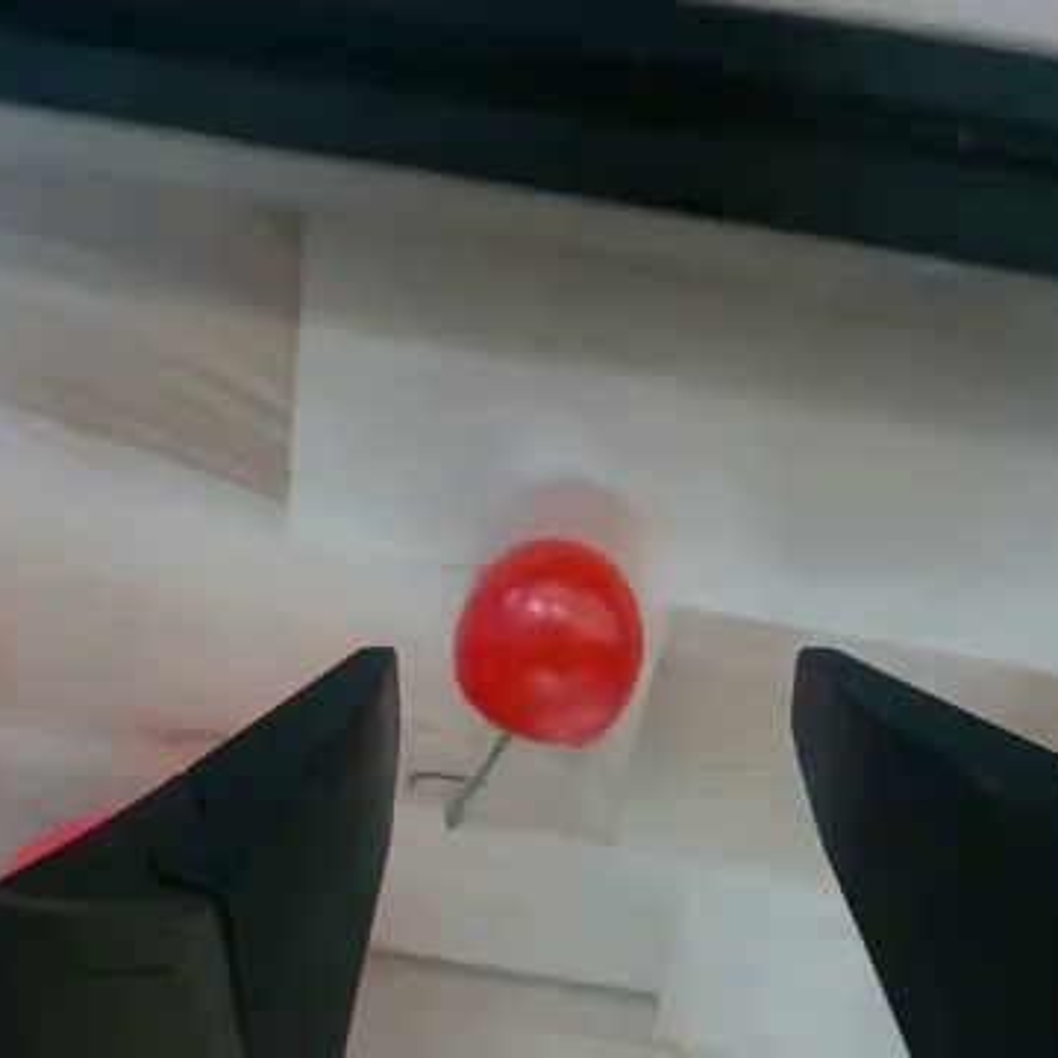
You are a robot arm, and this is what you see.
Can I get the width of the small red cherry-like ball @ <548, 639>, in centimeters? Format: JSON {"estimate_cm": 2.4}
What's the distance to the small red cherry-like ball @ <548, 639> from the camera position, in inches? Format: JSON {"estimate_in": 4.6}
